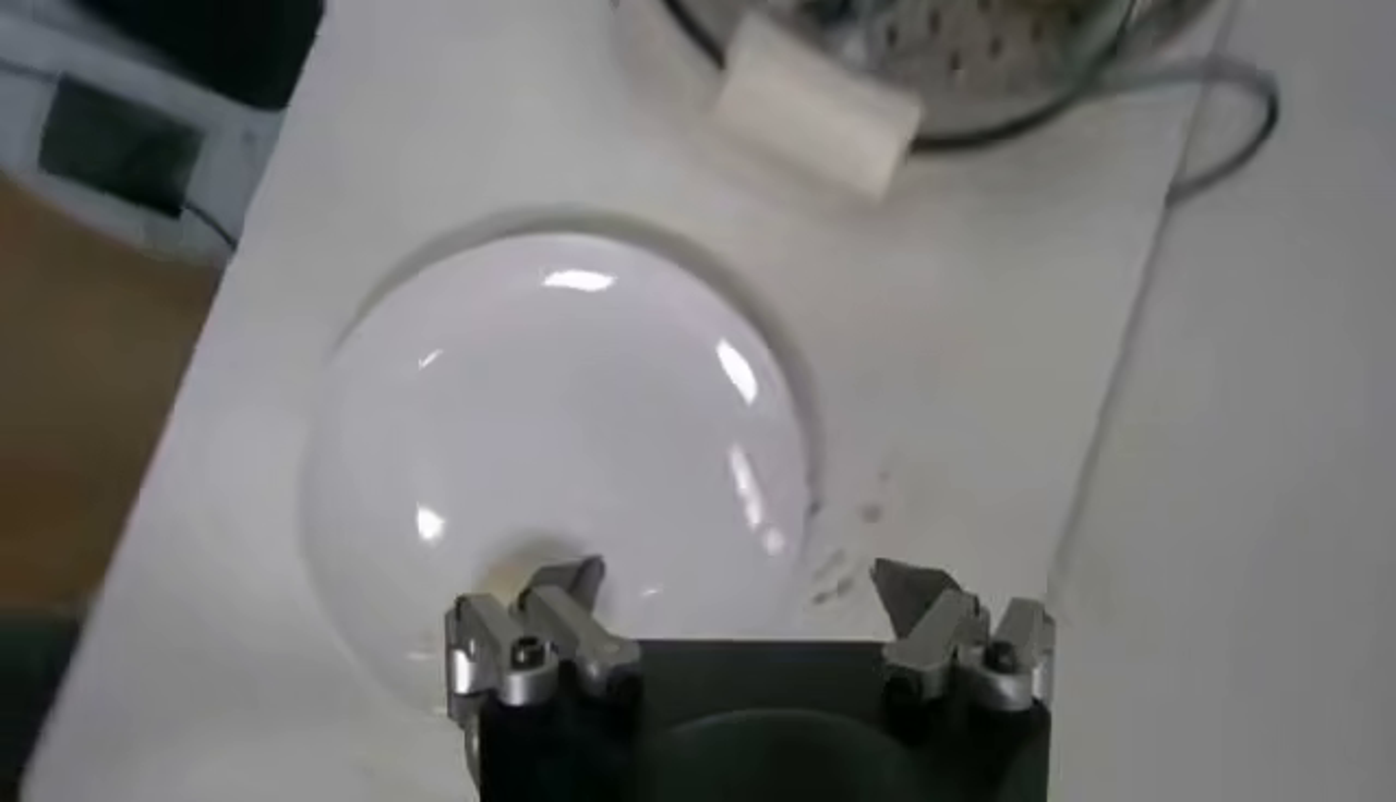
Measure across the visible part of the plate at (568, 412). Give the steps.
Physical size ≈ 30.3 cm
Edges: (306, 502), (794, 404)
Apparent size = √((794 − 306)² + (502 − 404)²) = 498 px
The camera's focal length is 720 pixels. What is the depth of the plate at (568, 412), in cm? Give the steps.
Depth = focal length × physical size / apparent size = 720 × 30.3 / 498 = 43.8 cm
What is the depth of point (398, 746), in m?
0.43
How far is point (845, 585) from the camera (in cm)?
47.4
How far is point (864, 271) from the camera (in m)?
0.48
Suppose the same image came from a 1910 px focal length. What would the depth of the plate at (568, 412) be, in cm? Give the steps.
Depth = focal length × physical size / apparent size = 1910 × 30.3 / 498 = 116.2 cm
